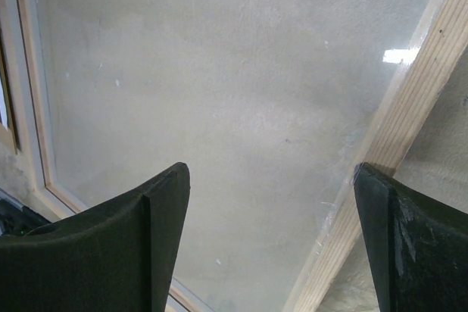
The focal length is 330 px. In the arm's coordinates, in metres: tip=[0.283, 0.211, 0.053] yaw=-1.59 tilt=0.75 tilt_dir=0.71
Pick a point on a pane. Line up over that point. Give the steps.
Pane: pixel (225, 52)
Spot straight below the gripper: (313, 139)
Gap right in the image ≈ -0.058 m
Gap up in the image ≈ 0.045 m
Image right, in the arm's axes = (cos(yaw), sin(yaw)) = (cos(-1.59), sin(-1.59)) = (-0.019, -1.000)
Image up, in the arm's axes = (-sin(yaw), cos(yaw)) = (1.000, -0.019)
Move = gap right · image right + gap up · image up = -0.058 · (-0.019, -1.000) + 0.045 · (1.000, -0.019) = (0.046, 0.057) m
Goal = tip + move = (0.283, 0.211) + (0.046, 0.057) = (0.329, 0.268) m
Distance to move = √(0.046² + 0.057²) = 0.073 m
Lined up to begin with (within 0.02 m)? 0.073 ≥ 0.02, so no
